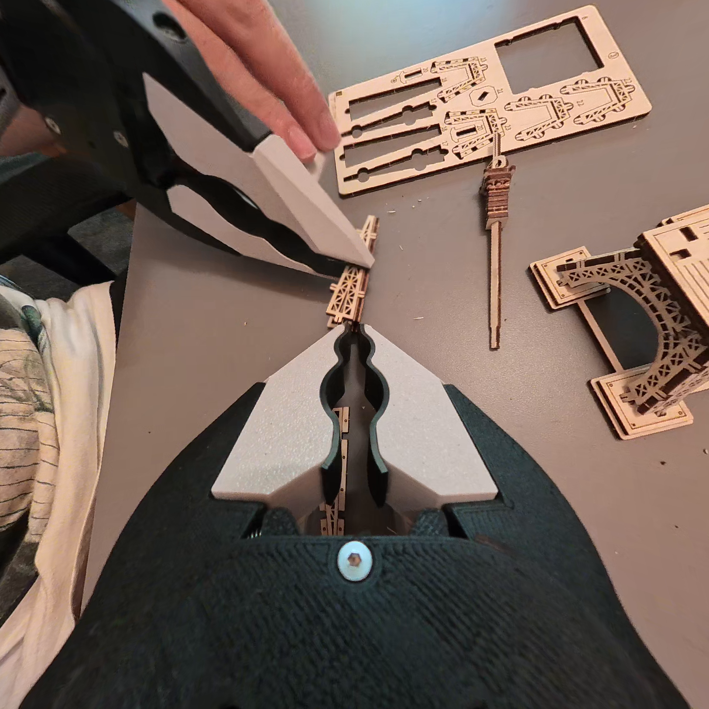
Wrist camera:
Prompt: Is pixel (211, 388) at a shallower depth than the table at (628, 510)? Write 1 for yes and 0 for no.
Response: 0

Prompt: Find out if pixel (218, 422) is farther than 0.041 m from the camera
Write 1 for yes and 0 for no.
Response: 1

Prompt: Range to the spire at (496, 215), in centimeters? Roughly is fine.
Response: It's roughly 15 cm from the lens.

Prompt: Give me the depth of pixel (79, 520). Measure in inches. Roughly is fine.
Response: That's 8 in.

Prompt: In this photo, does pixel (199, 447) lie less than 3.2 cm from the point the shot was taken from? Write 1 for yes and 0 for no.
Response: 0

